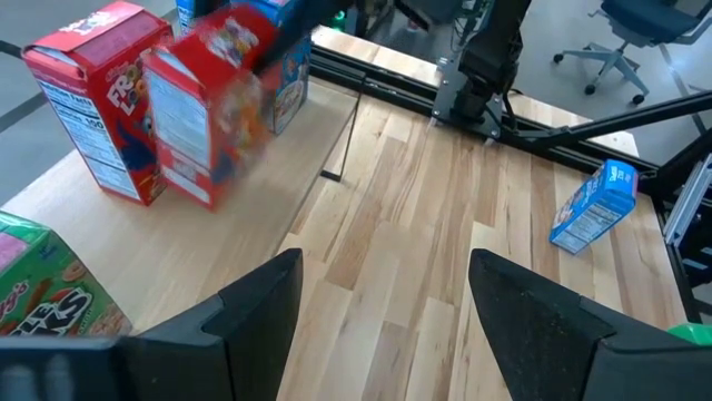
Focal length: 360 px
Is the green box at 56,301 inside 9 centimetres of the manipulator's finger tips?
no
I need to point straight at the red cereal box at 208,95. How much left/right, how much up/down?
8.4 centimetres to the left, then 4.5 centimetres up
How far forward is the red cereal box at 208,95, measured from the fingertips along where the gripper points?
8.7 centimetres
